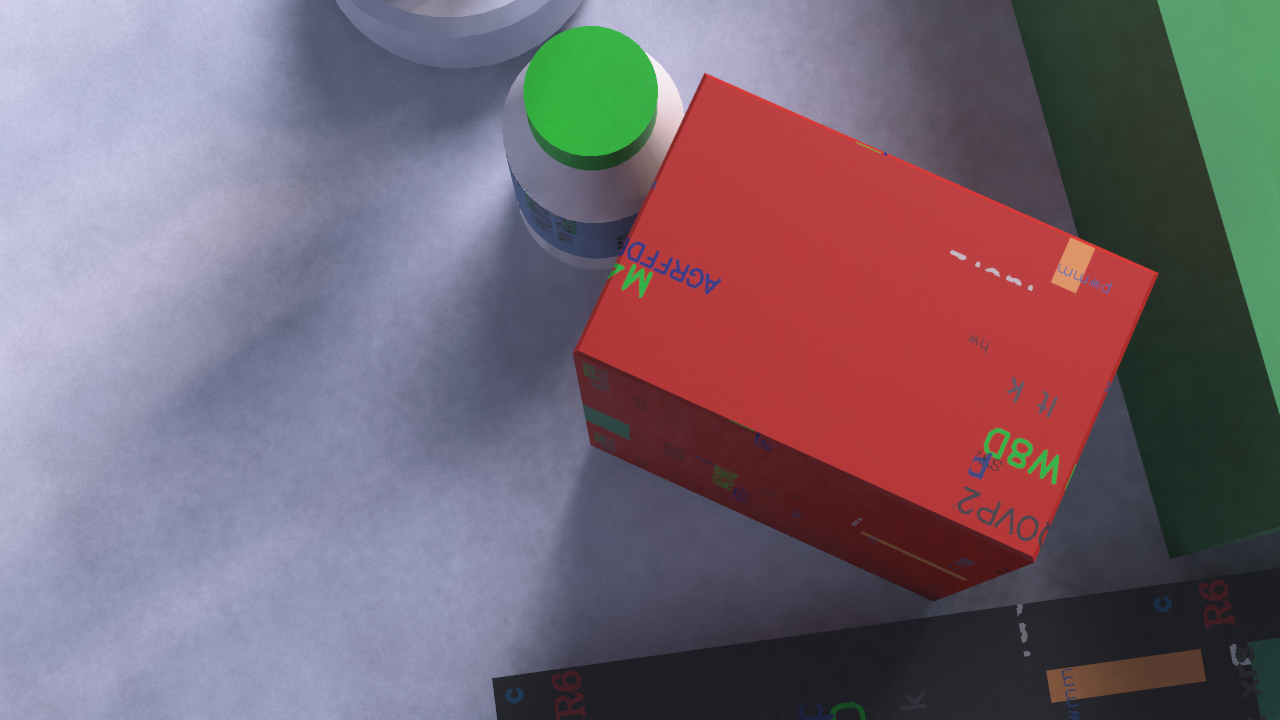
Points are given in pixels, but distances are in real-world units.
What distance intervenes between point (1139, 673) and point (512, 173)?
19.6 centimetres

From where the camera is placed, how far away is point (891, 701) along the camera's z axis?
537mm

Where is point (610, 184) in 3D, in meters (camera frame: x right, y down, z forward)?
(-0.007, -0.040, 0.504)

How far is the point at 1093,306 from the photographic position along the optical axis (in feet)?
1.392

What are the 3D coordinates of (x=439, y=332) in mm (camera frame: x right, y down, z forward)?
(-52, -7, 574)

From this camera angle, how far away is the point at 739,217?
42.7cm

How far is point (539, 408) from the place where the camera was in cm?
57.1

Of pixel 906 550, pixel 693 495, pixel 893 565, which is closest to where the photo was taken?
pixel 906 550

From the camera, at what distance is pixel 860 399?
421 mm

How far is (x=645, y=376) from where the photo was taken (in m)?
0.422

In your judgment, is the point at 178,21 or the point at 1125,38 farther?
the point at 178,21

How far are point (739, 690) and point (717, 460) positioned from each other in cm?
8.1

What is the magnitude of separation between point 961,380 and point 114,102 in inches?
10.58

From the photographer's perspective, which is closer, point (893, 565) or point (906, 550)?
point (906, 550)

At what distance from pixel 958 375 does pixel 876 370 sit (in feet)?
0.052

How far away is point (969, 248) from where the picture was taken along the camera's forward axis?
0.426m

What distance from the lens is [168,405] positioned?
1.873 ft
